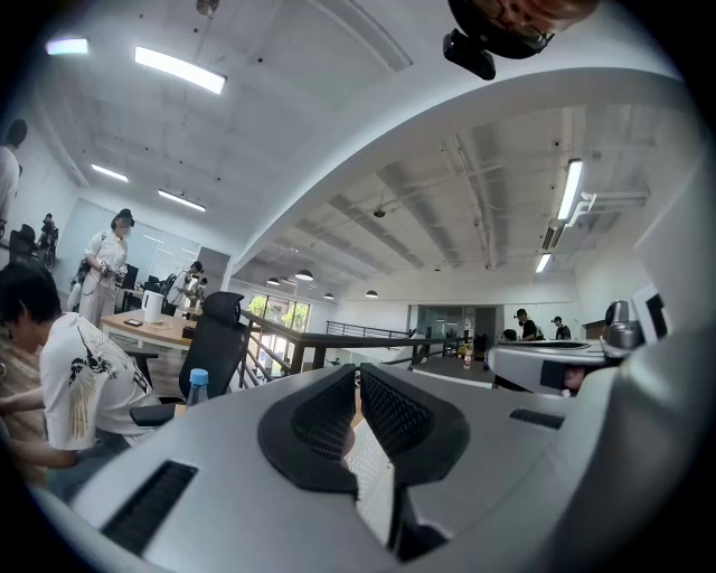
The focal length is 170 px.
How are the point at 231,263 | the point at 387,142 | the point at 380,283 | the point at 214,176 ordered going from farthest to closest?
the point at 380,283, the point at 231,263, the point at 214,176, the point at 387,142

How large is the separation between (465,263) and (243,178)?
23.099 feet

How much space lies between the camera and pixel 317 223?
4672 mm

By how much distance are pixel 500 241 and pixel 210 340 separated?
5532 mm

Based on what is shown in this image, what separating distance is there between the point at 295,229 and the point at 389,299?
4.470 metres

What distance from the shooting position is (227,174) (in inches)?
112.59

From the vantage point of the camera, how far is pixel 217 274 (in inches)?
159.84

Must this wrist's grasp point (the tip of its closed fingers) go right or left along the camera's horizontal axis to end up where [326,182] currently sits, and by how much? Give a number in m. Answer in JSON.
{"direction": "left", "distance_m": 0.251}

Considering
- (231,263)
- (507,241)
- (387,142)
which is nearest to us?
(387,142)

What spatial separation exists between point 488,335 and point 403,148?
19.955ft

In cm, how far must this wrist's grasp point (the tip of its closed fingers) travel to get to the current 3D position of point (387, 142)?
116.8

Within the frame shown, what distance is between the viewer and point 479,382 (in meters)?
1.120

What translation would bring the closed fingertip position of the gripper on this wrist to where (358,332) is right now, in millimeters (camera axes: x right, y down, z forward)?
(86, 2063, 6896)

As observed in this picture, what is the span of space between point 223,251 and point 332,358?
643.3 cm

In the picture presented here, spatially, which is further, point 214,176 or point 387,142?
point 214,176

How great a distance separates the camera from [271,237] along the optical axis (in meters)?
2.377

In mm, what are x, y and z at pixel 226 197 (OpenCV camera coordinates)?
(-3501, -2313, 3634)

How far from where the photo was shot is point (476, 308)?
5.115 m

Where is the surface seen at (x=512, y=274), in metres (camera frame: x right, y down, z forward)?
(5.111, -0.271, 4.378)

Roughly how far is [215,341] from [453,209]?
4.212 m

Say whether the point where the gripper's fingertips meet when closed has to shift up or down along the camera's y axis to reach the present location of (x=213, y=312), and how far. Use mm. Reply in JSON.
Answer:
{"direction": "down", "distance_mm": 105}

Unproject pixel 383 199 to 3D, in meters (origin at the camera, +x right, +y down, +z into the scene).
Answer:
(0.572, -1.779, 3.381)

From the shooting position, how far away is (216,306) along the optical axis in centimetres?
73.4

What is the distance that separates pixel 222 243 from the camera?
404.9 cm

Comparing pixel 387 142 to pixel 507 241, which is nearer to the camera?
pixel 387 142

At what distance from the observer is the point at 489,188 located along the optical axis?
223.1 centimetres

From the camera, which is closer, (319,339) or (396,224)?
(319,339)
